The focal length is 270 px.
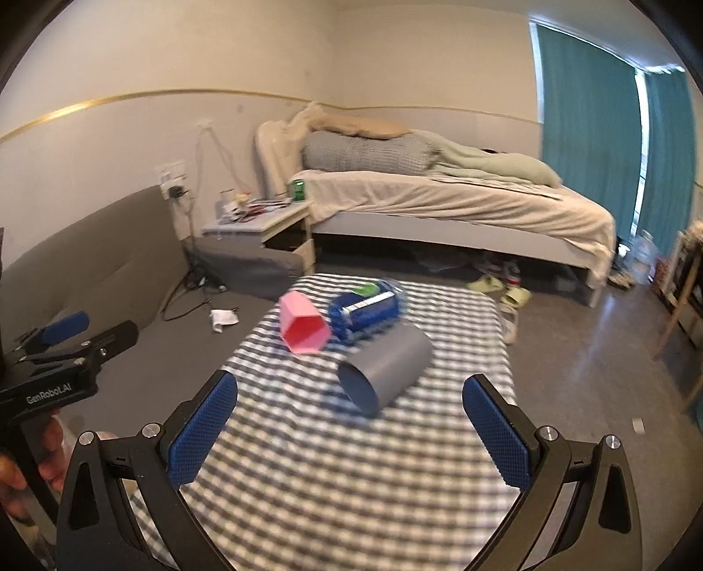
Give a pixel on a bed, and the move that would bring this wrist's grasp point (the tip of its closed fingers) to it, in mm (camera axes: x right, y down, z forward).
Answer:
[440, 207], offset (468, -494, 1188)

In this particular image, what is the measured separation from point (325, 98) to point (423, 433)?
2737 mm

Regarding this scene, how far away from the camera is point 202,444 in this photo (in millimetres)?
73

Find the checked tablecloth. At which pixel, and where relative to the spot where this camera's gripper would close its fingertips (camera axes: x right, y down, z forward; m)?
(330, 461), offset (-0.022, 0.135, 0.111)

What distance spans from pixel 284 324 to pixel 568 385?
1.131 m

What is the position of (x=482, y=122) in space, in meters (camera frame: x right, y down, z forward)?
(1.351, -1.773, 2.136)

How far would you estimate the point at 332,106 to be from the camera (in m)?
2.242

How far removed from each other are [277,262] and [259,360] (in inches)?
20.74

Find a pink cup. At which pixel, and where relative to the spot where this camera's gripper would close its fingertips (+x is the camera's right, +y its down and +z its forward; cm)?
[303, 327], offset (-6.6, 0.9, 23.7)

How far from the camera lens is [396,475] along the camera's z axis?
223 millimetres

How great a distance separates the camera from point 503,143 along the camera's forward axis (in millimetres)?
2159

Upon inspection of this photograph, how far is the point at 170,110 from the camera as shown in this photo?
794mm

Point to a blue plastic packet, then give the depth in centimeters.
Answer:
[366, 314], 37.6 centimeters

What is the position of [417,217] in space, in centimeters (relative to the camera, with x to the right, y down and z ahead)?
(35.3, -41.4, 137.8)

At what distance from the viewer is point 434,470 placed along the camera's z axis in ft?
0.728

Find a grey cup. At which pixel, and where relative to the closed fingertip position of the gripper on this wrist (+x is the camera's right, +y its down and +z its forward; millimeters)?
(385, 368), offset (35, 39, 142)

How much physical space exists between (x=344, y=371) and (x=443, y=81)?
9.928 ft

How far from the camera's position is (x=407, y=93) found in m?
2.231

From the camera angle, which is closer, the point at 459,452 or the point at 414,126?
the point at 459,452

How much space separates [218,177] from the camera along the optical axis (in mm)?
1208

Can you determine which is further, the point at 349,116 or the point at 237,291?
the point at 349,116

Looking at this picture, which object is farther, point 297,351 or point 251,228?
point 251,228
